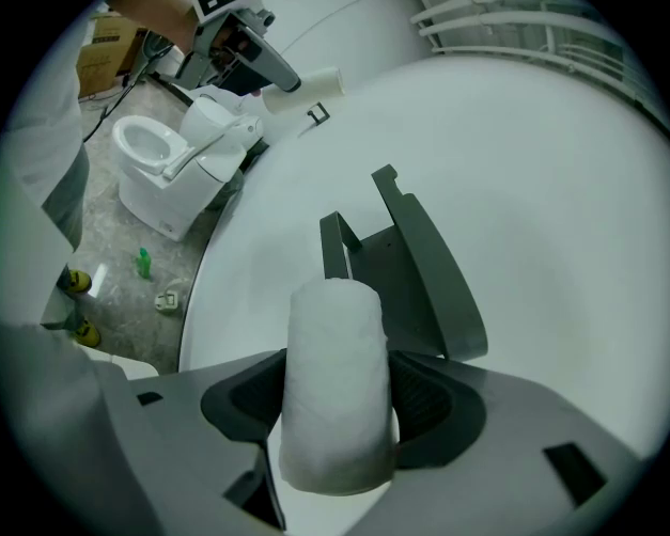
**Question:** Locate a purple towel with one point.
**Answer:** The camera can't see the purple towel from here.

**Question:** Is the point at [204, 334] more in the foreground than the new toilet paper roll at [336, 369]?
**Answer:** no

